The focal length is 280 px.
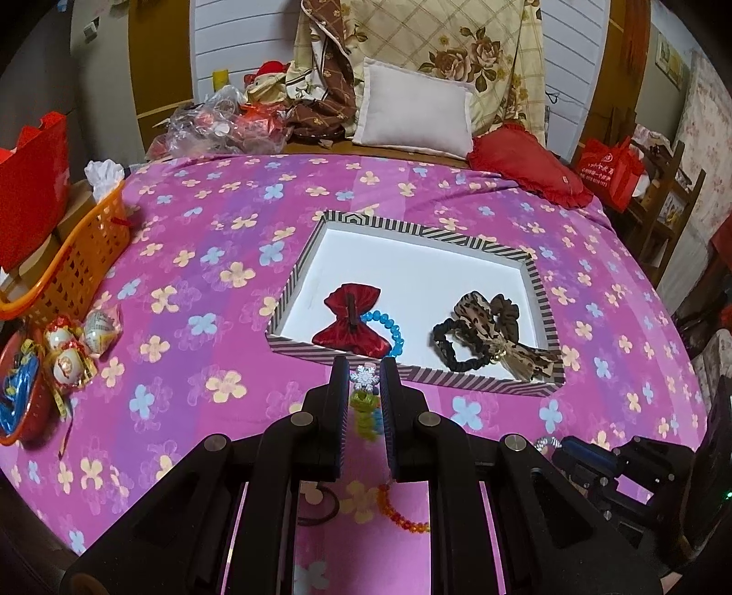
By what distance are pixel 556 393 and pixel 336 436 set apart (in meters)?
0.325

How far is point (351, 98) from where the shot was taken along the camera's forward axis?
76.1cm

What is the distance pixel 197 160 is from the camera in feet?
1.960

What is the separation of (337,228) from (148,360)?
0.326 meters

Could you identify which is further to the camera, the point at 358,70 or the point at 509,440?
the point at 358,70

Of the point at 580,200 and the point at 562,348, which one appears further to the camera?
the point at 580,200

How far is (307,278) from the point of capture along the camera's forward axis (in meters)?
0.357

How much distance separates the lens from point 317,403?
88 mm

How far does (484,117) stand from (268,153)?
0.788 meters

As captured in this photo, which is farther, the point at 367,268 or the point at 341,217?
the point at 341,217

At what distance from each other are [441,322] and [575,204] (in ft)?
2.197

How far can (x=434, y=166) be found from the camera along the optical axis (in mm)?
634

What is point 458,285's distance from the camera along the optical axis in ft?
1.222

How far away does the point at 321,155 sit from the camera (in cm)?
64.0

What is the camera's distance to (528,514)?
0.040 metres

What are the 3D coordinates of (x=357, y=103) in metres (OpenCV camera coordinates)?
(-0.017, -0.658, 0.784)

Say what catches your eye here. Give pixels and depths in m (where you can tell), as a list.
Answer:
- red bow [352,316]: 0.292 m
- multicoloured bead bracelet [364,414]
- black scrunchie [450,350]: 0.279 m
- striped box [293,278]: 0.317 m
- orange basket [78,256]
- blue bead bracelet [389,323]

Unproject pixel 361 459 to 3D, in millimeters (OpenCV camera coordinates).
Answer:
(0, 143, 225)
